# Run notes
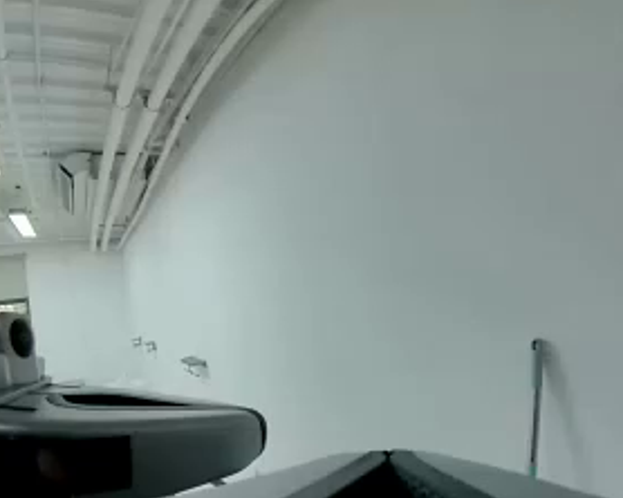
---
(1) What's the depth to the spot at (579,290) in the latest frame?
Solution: approx. 52.2 centimeters
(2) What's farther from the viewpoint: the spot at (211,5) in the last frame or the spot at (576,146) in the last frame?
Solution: the spot at (211,5) in the last frame
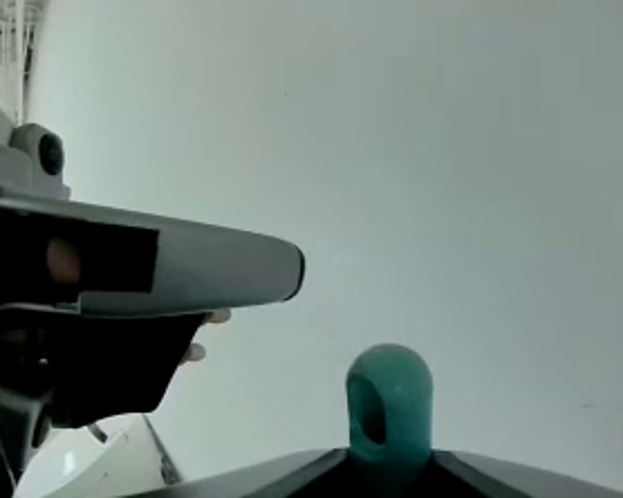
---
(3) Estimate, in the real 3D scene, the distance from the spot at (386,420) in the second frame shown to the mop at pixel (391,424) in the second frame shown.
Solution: approx. 0.2 centimeters
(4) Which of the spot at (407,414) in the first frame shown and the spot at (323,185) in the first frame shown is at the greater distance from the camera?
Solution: the spot at (323,185) in the first frame shown
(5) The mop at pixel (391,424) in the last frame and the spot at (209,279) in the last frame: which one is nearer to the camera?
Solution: the mop at pixel (391,424) in the last frame
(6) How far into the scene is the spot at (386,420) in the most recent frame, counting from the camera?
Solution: approx. 8.7 centimeters
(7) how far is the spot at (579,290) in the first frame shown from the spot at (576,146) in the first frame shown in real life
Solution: approx. 29.2 centimeters
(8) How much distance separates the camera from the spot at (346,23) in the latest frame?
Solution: approx. 23.9 centimeters
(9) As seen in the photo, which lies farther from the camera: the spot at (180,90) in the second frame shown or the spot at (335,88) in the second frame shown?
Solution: the spot at (180,90) in the second frame shown
